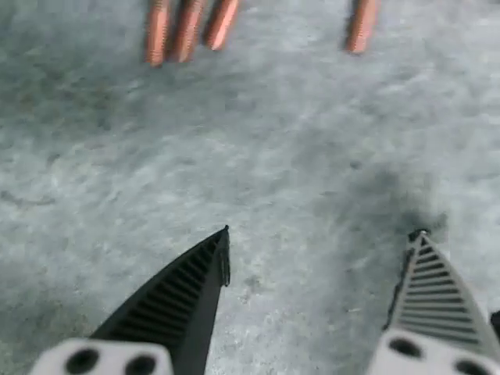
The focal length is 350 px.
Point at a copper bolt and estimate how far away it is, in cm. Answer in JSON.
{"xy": [365, 15], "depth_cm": 19.5}
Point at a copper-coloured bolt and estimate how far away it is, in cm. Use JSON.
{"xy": [158, 15], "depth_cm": 17.3}
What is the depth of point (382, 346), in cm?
7.4
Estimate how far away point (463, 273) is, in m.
0.22
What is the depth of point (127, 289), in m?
0.19
